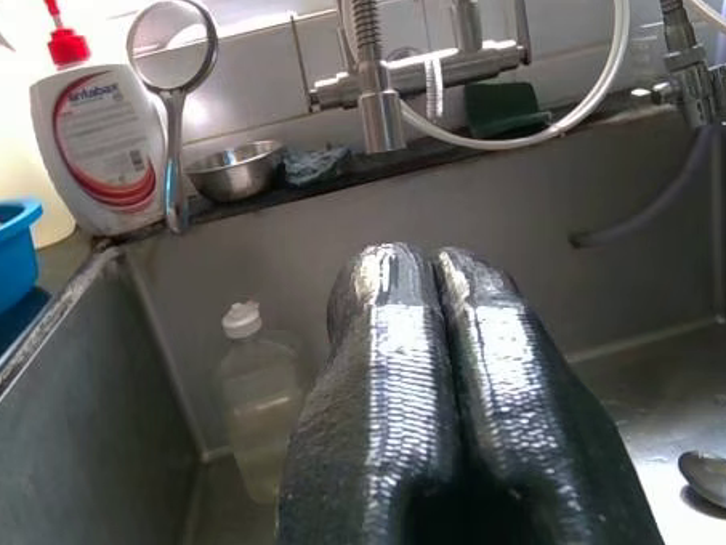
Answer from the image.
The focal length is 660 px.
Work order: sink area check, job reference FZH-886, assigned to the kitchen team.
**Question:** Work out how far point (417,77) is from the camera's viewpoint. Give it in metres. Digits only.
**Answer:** 0.510

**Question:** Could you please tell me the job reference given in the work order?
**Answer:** FZH-886

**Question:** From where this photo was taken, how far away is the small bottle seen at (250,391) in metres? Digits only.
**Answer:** 0.504

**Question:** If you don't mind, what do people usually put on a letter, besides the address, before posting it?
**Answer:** A postage stamp

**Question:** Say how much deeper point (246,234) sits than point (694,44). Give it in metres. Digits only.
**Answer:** 0.139

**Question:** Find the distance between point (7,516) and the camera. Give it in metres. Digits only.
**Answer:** 0.302

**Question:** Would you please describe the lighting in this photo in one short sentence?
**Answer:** The light is bright at the upper left, with strong glare on the shiny dark gripper fingers.

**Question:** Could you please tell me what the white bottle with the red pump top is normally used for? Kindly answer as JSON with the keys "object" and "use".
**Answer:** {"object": "white pump bottle with a red top", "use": "dispensing liquid soap or wash"}

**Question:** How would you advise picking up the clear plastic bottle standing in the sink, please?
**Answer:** Grip its sides gently, keeping it upright.

